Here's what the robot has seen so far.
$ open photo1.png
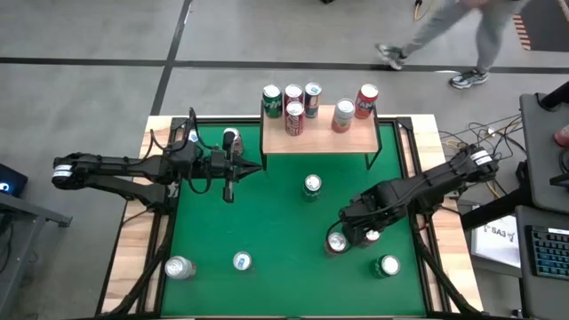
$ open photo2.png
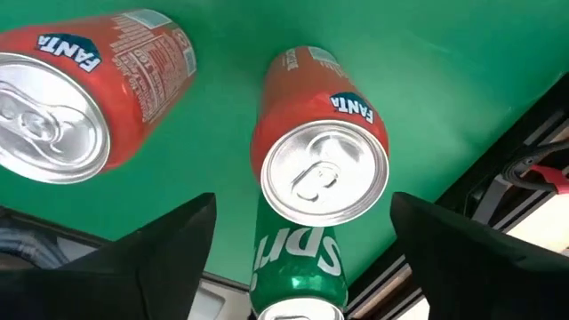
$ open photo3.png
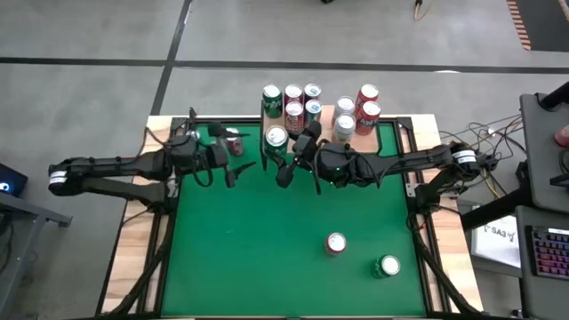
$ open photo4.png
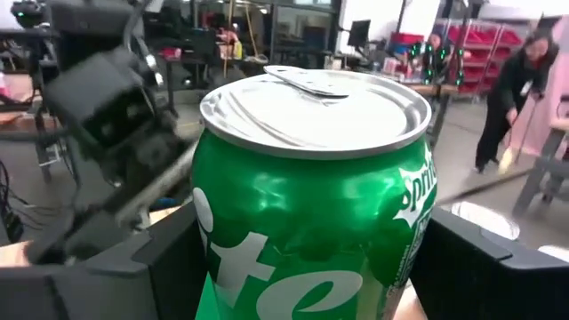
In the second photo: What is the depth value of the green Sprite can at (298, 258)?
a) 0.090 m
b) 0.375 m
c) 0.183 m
c
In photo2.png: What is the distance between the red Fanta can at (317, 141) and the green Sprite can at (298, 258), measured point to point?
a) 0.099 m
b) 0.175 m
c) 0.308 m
a
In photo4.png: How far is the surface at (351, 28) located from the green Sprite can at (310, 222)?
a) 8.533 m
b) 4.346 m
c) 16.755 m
b
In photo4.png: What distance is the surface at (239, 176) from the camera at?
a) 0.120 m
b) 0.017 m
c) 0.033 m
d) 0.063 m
d
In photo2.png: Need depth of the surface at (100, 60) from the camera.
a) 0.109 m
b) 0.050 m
a
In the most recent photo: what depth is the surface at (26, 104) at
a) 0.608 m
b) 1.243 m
b
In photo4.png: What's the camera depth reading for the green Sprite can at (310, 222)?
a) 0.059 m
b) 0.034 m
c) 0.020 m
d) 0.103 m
a
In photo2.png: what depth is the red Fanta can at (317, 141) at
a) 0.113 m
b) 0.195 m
a
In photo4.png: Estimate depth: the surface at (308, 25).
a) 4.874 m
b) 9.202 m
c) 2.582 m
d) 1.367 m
a
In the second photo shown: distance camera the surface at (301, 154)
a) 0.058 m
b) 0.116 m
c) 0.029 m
b
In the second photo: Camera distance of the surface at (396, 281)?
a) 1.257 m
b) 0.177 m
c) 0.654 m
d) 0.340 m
d
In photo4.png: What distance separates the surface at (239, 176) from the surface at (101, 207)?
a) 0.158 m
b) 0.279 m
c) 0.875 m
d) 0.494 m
a
